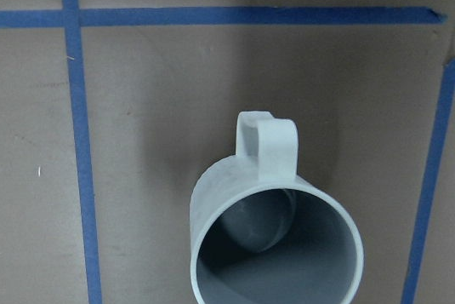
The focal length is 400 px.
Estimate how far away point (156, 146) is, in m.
0.26
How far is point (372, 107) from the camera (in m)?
0.26
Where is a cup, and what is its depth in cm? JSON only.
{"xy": [278, 254], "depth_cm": 27.2}
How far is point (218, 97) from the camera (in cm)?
25.4
